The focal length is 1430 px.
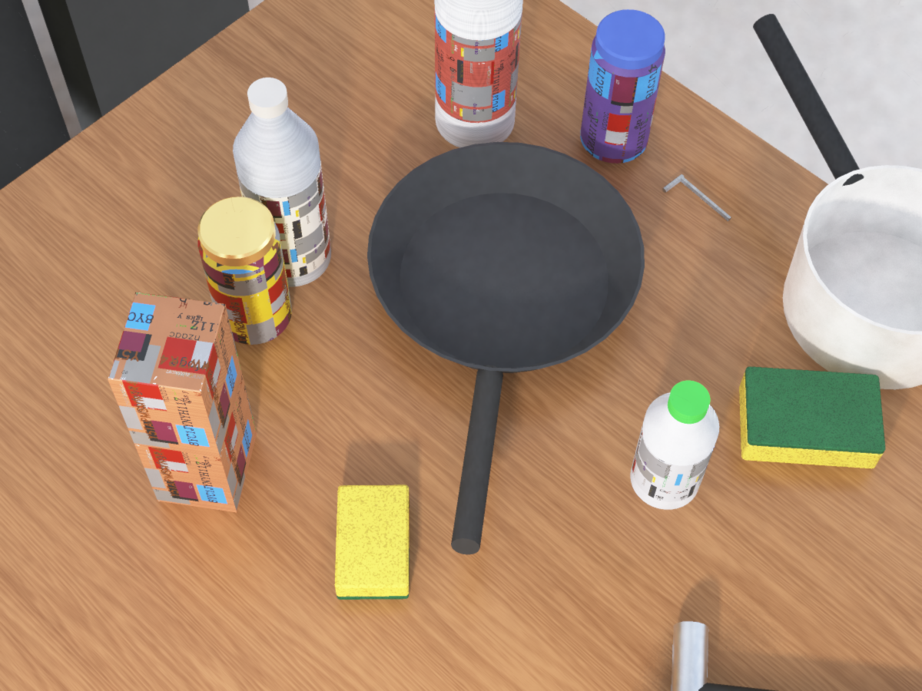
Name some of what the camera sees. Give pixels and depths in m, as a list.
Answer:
- jar (245,268): 1.138 m
- pan (503,276): 1.275 m

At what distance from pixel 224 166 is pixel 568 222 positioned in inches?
12.80

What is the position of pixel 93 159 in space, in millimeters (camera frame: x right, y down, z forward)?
(-344, -174, 1341)

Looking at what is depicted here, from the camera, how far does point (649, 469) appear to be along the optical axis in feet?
3.68

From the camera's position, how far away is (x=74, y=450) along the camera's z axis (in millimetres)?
1186

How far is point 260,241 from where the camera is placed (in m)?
1.13

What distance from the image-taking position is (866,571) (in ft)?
3.74

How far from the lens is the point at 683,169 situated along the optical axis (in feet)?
4.41

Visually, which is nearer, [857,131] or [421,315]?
[421,315]

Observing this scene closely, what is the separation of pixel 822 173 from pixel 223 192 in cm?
146.1

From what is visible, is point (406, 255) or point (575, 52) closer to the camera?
point (406, 255)

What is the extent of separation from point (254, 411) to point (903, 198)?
59.4 centimetres

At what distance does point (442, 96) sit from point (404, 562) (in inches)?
17.46

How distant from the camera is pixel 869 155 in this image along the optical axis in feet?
8.27

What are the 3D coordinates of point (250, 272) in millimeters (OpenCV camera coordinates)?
(-167, -58, 1140)

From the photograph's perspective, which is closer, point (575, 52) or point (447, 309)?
point (447, 309)

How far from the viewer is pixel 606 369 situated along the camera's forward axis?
1.23 m

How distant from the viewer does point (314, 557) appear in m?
1.14
